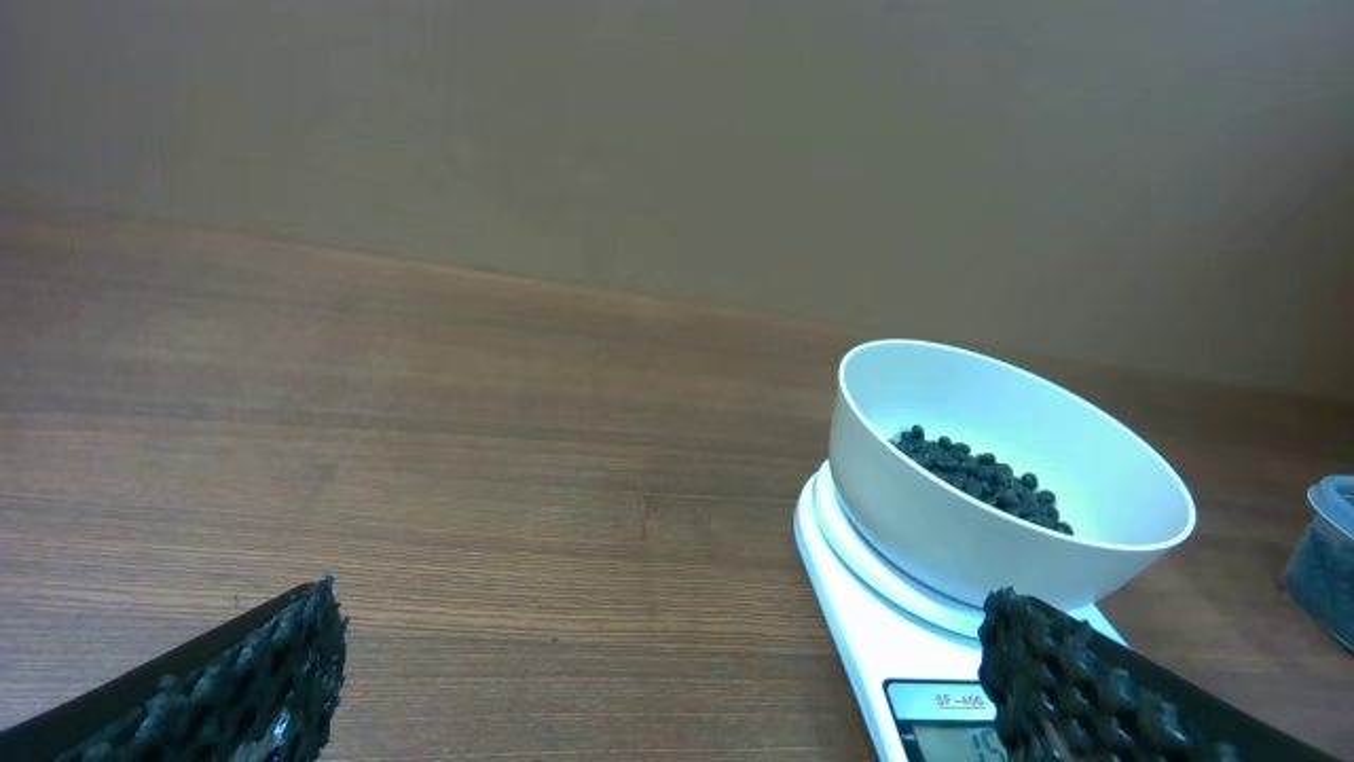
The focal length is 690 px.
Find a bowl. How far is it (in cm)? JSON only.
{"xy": [976, 551], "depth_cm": 27.8}
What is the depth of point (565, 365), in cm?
49.0
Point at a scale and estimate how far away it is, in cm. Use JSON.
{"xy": [904, 631], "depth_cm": 30.5}
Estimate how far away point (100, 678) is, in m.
0.24
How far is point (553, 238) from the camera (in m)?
0.59
